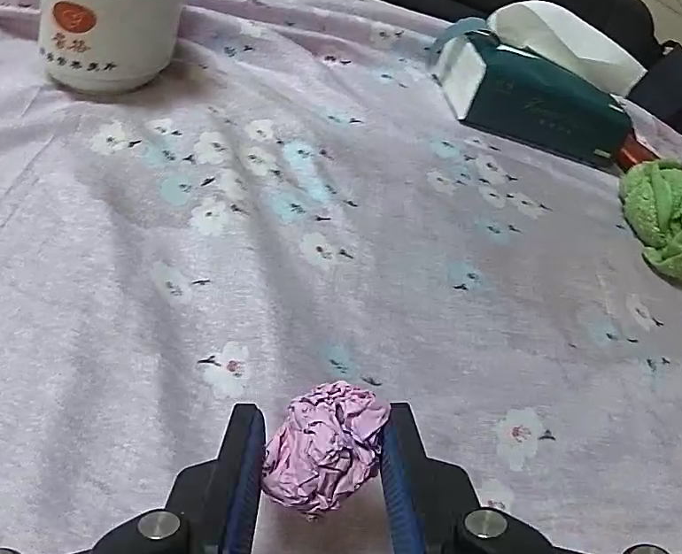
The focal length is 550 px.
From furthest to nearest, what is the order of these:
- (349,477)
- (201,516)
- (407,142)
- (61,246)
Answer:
1. (407,142)
2. (61,246)
3. (349,477)
4. (201,516)

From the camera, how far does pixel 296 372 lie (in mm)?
182

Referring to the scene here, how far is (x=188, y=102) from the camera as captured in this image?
0.289 metres

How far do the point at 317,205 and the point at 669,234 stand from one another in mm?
243

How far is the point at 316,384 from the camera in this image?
0.593 feet

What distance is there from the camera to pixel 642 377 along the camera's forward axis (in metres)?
0.244

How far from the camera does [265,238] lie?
0.224 metres

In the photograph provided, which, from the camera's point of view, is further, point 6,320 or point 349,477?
point 6,320

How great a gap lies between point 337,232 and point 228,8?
23.6 centimetres

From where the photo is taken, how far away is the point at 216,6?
0.369m

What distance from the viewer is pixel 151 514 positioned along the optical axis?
0.080 m

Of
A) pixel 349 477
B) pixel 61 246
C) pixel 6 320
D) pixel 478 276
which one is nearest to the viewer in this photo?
pixel 349 477

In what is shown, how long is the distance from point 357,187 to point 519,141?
0.595 ft

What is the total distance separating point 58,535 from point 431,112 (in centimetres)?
35.2

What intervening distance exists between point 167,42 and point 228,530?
276mm

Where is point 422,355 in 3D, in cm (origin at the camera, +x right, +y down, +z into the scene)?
(3.2, 3.1, 21.0)

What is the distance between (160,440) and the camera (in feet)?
0.491

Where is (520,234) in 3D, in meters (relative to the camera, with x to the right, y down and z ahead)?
(0.102, -0.024, 0.298)

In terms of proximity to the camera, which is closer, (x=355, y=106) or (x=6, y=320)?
(x=6, y=320)

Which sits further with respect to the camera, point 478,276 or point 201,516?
point 478,276

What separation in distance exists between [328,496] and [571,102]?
14.34 inches

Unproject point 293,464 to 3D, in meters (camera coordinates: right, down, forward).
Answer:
(-0.010, 0.039, 0.110)

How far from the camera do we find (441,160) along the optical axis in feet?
1.084
